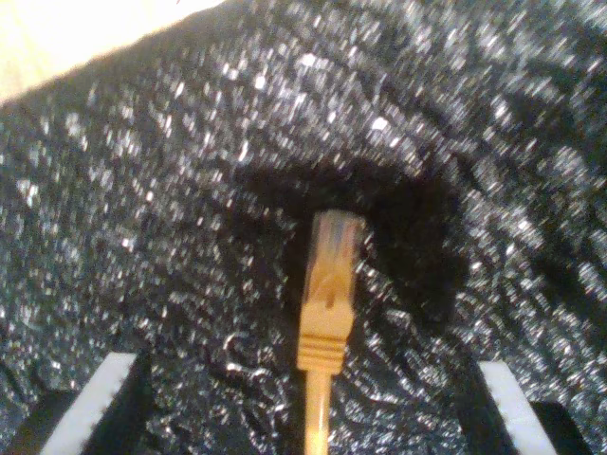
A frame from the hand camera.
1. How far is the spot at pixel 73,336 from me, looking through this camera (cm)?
Around 14.3 centimeters.
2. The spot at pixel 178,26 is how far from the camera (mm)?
Around 131 millimeters.
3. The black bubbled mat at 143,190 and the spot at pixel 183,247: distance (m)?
Around 0.017 meters.
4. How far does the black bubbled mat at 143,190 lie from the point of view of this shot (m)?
Around 0.136 meters.
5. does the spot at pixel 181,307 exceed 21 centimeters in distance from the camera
No.
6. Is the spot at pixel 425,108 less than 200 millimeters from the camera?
Yes.
